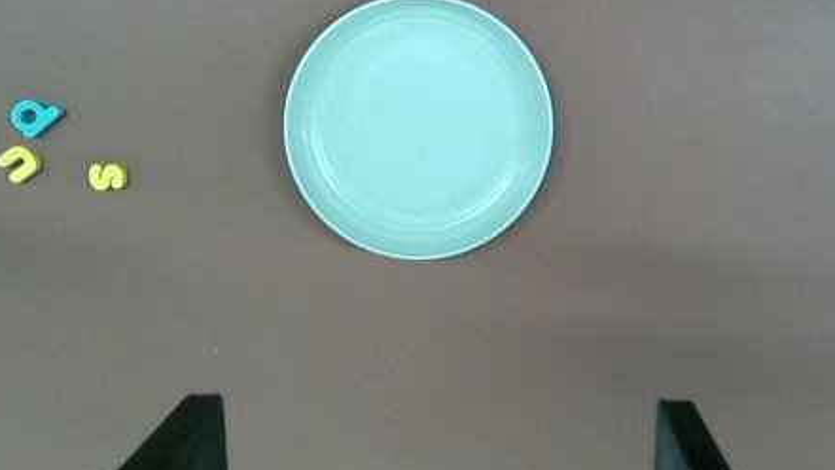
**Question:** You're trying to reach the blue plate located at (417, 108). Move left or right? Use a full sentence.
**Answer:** Aligning the TCP with the blue plate located at (417, 108) requires a shift to the left.

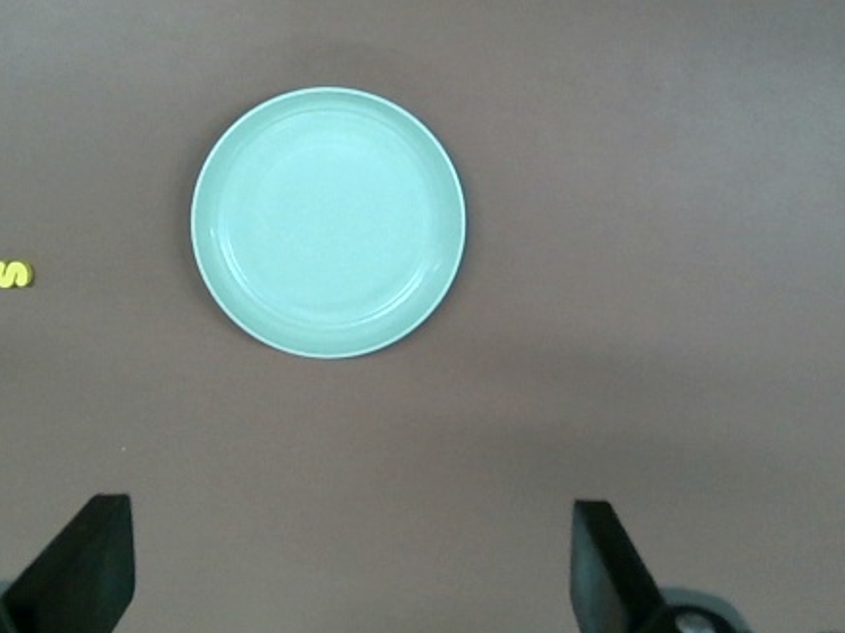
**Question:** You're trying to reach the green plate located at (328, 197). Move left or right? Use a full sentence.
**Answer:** Aligning the TCP with the green plate located at (328, 197) requires a shift to the left.

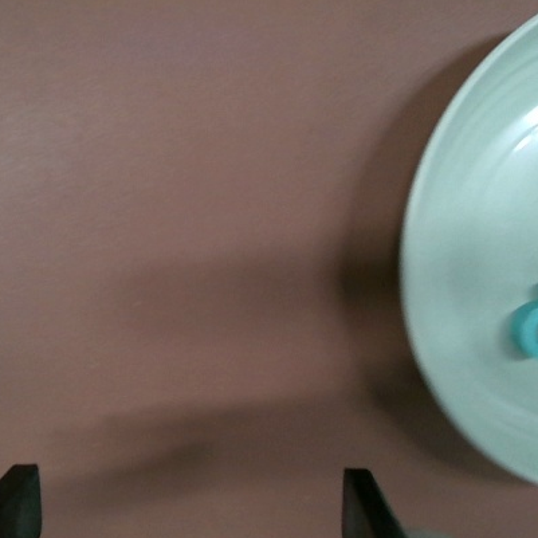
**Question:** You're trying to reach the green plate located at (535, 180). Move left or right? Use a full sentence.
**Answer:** Aligning the TCP with the green plate located at (535, 180) requires a shift to the right.

